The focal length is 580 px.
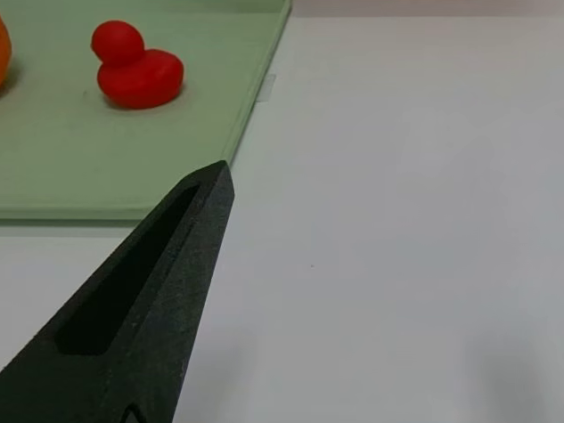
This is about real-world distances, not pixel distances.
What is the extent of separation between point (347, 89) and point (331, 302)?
159mm

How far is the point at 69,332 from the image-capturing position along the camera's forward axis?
0.278ft

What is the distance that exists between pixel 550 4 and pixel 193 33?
0.258 meters

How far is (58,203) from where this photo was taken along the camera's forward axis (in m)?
0.298

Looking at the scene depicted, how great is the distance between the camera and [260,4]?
431mm

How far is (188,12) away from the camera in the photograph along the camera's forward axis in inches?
16.94

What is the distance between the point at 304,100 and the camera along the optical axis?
0.342 metres

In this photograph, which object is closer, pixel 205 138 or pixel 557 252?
pixel 557 252

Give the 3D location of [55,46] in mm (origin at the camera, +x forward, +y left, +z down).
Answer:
(411, 144, -108)

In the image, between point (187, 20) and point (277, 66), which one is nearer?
point (277, 66)

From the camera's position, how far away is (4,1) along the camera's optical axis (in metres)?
0.474

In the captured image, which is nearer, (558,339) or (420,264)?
(558,339)

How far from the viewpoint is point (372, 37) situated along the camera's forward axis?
0.388 meters

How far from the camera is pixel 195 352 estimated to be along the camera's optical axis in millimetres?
225

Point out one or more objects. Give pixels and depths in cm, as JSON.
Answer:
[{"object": "tray", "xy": [50, 173], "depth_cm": 31.5}, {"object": "duck", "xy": [134, 66], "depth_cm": 33.8}]

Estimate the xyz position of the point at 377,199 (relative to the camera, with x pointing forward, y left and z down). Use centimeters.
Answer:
(27.1, -4.5, -0.6)

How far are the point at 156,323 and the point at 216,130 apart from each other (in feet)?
0.797

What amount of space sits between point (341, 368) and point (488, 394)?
0.053 m
